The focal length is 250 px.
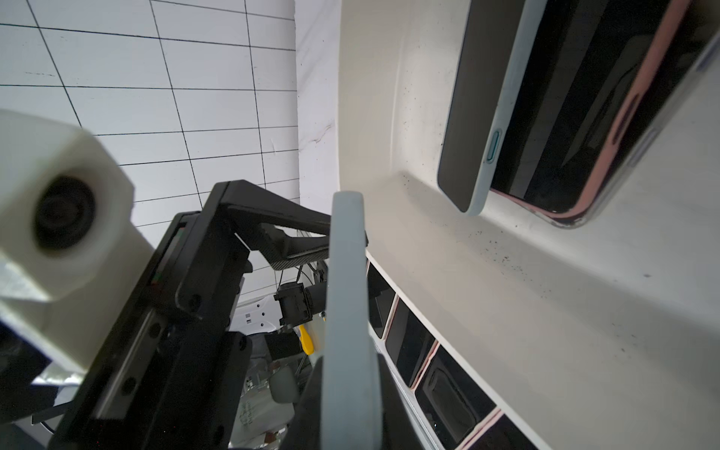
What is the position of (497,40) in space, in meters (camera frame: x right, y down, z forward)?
(0.090, -0.106, 0.155)

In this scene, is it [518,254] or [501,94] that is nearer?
[501,94]

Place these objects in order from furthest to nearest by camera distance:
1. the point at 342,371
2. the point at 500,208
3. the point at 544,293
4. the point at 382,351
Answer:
the point at 382,351
the point at 500,208
the point at 544,293
the point at 342,371

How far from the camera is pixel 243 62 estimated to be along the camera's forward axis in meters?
0.578

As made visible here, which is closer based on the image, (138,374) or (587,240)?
(138,374)

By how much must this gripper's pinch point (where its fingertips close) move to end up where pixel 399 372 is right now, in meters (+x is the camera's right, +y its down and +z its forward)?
(0.074, 0.159, 0.290)

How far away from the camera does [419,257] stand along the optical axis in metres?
0.241

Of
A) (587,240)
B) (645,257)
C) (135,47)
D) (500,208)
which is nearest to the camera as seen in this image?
(645,257)

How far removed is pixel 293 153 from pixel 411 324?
0.558 m

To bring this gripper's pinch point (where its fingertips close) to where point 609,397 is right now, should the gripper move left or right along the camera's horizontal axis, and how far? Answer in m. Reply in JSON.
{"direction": "right", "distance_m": 0.133}

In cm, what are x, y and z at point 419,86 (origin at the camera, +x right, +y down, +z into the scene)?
(7.1, -13.5, 26.5)

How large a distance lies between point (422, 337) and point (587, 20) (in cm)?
30.1

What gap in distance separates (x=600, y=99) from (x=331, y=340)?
17.0 cm

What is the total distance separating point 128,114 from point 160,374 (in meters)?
0.640

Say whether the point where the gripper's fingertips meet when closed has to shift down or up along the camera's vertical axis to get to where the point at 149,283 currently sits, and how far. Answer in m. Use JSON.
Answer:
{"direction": "up", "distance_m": 0.028}

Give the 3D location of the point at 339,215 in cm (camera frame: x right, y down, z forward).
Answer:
(-0.4, -0.3, 9.2)

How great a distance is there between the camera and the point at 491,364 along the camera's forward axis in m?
0.156

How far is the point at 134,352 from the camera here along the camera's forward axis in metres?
0.090

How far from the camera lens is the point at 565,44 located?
0.135m

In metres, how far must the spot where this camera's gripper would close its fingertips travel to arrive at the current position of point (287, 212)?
0.075

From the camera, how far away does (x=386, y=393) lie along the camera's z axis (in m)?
0.074

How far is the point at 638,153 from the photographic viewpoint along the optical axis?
0.430 ft

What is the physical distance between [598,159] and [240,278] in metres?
0.204

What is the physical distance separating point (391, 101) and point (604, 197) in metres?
0.219

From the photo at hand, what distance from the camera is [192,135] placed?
596mm

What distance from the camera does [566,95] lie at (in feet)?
0.456

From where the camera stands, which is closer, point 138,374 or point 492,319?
point 138,374
